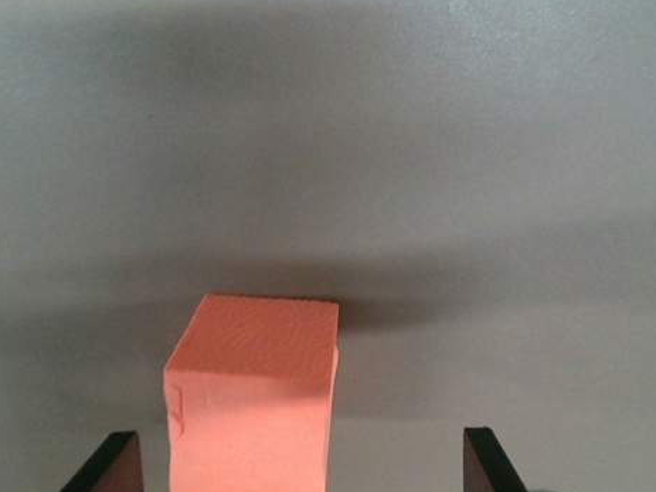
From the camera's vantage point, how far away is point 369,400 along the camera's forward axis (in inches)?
10.39

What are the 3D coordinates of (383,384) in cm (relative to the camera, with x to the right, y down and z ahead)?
(2.6, 6.6, 26.0)

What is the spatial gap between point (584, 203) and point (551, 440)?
12.2cm

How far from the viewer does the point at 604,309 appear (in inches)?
9.45

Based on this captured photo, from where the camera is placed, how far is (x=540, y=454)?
0.271 metres

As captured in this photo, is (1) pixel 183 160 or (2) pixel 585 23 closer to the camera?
(2) pixel 585 23

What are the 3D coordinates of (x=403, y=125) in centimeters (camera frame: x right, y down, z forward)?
(3.0, -4.7, 21.5)

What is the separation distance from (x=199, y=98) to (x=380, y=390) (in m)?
0.155

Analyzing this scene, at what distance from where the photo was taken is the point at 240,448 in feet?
0.691

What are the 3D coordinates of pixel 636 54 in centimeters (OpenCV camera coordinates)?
(11.6, -7.2, 20.0)

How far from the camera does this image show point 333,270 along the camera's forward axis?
0.240 m

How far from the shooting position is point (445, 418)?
266 mm

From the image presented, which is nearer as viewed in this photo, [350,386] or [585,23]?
[585,23]

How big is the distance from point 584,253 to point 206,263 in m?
0.163

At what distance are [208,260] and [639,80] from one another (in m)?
0.187

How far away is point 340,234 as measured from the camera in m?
0.233

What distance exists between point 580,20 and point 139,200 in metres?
0.186

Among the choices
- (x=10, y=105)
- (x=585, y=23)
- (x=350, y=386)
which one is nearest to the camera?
(x=585, y=23)

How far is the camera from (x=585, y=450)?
0.269 meters

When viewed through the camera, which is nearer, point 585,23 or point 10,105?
point 585,23

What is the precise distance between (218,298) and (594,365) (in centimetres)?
17.5

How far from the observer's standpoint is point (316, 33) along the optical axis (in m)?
0.203

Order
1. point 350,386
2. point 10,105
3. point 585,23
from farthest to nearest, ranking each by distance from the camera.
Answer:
1. point 350,386
2. point 10,105
3. point 585,23
